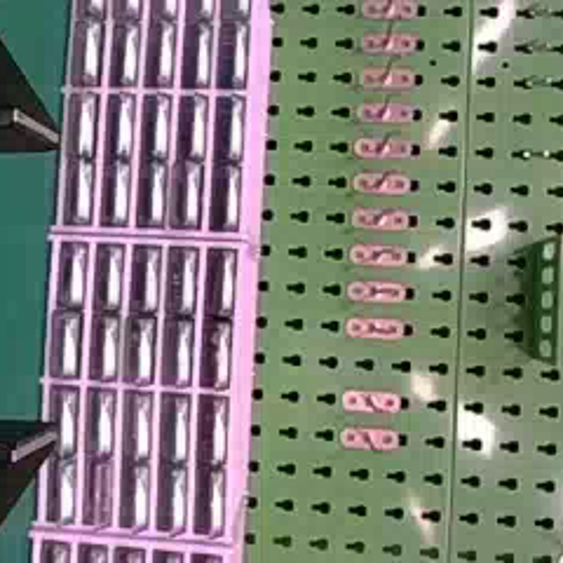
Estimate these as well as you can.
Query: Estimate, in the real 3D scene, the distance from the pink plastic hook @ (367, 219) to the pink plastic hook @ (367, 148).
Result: About 0.099 m apart.
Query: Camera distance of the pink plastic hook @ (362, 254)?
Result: It's roughly 0.697 m from the lens.
